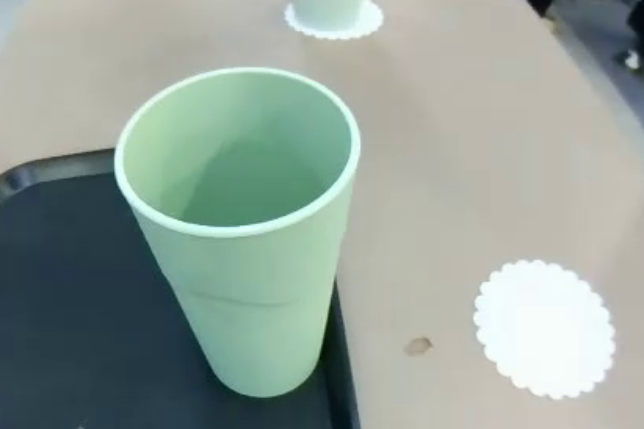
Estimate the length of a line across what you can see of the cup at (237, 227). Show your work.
True size ≈ 7.6 cm
Edge pixels: (130, 207), (338, 246)
Size in the image = √((338 - 130)² + (246 - 207)²) = 212 px
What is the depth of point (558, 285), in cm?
33.1
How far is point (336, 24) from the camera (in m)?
0.49
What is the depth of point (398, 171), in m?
0.39
